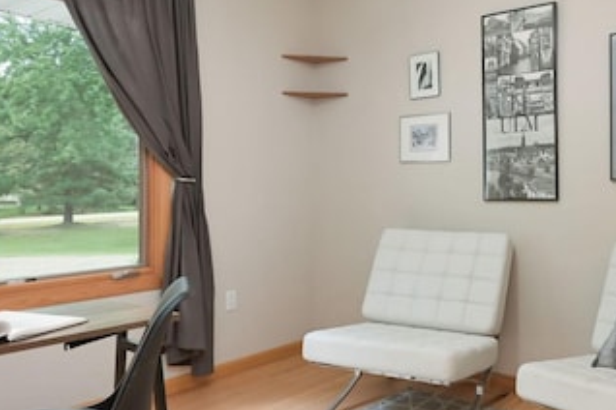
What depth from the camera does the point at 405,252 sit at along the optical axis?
365 centimetres

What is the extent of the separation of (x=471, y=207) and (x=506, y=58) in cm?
89

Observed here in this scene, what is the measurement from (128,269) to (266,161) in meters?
1.10

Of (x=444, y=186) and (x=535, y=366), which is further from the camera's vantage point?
(x=444, y=186)

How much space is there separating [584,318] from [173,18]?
9.00 feet

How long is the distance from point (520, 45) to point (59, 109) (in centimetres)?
242

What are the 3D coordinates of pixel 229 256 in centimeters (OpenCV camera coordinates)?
(-45, 31, 397)

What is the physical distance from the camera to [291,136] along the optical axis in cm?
432

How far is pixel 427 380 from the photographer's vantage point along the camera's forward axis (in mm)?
2866

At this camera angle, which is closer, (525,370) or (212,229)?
(525,370)

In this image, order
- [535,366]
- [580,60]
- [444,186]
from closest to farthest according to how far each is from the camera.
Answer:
1. [535,366]
2. [580,60]
3. [444,186]

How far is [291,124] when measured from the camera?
432 centimetres

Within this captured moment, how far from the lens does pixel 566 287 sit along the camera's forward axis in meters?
3.19

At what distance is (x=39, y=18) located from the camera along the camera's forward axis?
10.7 ft

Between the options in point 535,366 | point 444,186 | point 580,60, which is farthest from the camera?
point 444,186

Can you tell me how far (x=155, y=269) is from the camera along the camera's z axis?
3.66m

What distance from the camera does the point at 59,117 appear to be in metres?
3.34

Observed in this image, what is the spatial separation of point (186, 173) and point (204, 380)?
1.21 metres

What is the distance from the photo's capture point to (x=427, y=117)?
12.4ft

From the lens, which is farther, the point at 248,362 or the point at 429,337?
the point at 248,362

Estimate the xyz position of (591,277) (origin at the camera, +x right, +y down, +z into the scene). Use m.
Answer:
(1.47, 0.38, 3.09)

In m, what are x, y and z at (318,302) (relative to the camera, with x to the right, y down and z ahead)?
(0.09, 0.68, 4.46)

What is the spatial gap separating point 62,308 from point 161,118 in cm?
172
